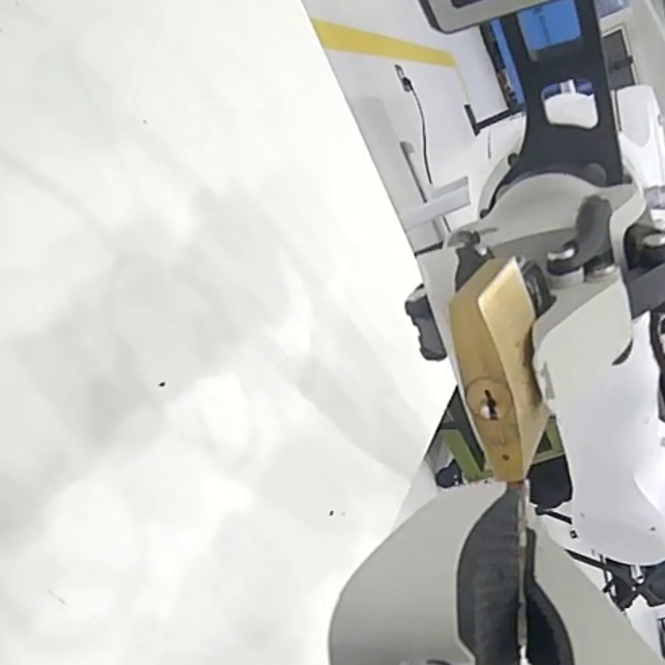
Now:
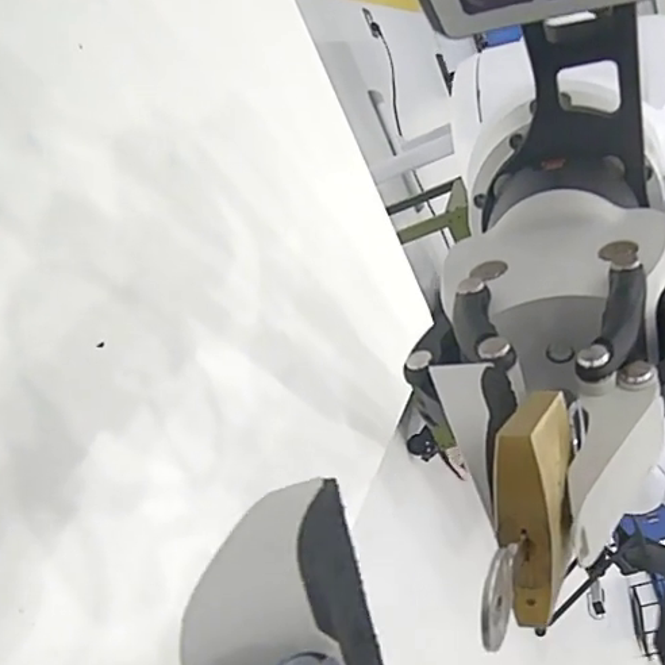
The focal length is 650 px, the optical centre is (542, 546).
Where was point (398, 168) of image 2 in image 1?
[427, 214]
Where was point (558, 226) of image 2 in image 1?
moved
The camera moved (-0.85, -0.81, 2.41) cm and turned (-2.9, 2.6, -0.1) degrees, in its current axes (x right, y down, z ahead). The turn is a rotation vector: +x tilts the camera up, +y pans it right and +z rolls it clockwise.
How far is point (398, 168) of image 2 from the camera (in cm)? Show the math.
Same point in image 1: (427, 214)
Lens distortion: too large to triangulate
Estimated depth ≈ 220.3 cm
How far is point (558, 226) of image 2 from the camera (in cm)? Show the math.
Same point in image 1: it moved, so can't triangulate
Estimated depth ≈ 20.3 cm
